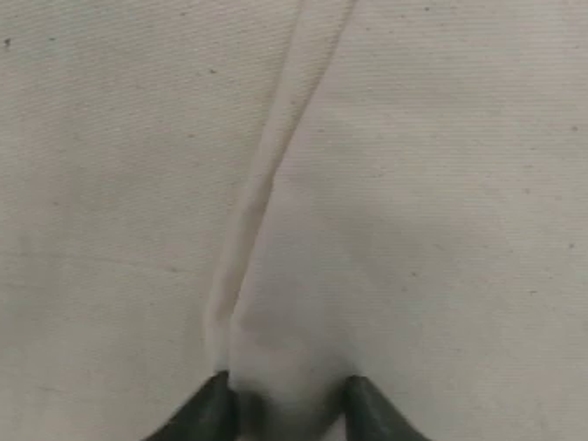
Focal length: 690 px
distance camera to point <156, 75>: 131 mm
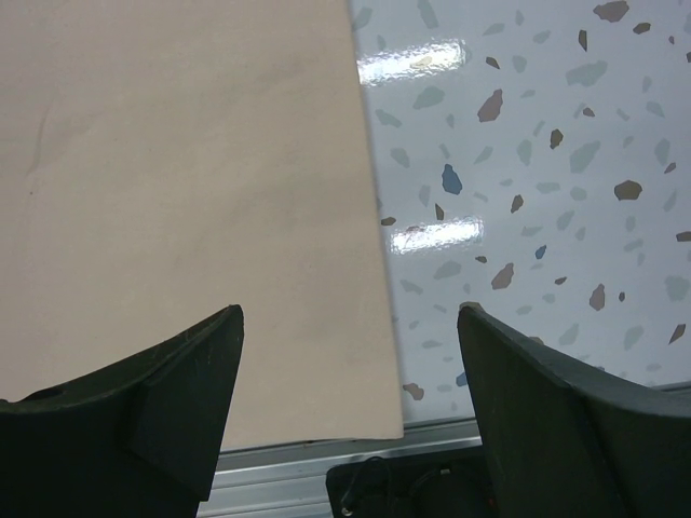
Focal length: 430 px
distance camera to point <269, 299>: 314 mm
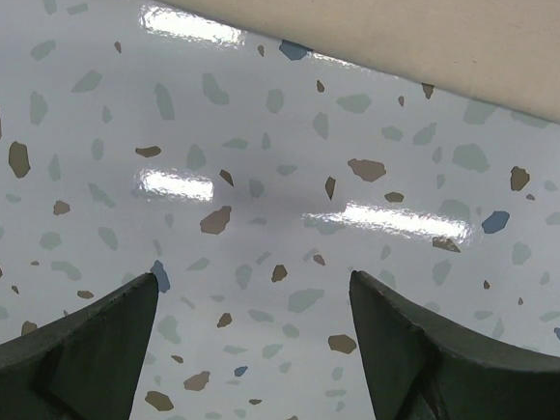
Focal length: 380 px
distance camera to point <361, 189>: 208 mm
